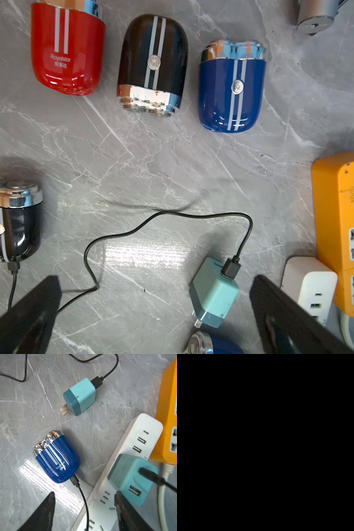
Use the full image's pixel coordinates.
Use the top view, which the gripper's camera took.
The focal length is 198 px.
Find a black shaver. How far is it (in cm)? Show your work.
Location: (5, 224)
Edge pixels: (3, 261), (7, 181)
Size in pixels = sqrt((7 - 3)^2 + (261 - 181)^2) = 80 px
Physical size: about 6.9 cm
Distance from the camera = focal length * physical size / size in pixels = 198 * 6.9 / 80 = 17.1 cm
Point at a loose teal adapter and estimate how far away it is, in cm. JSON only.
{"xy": [214, 291], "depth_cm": 18.8}
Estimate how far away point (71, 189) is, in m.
0.20
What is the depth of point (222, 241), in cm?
22.2
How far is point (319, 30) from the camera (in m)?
0.17
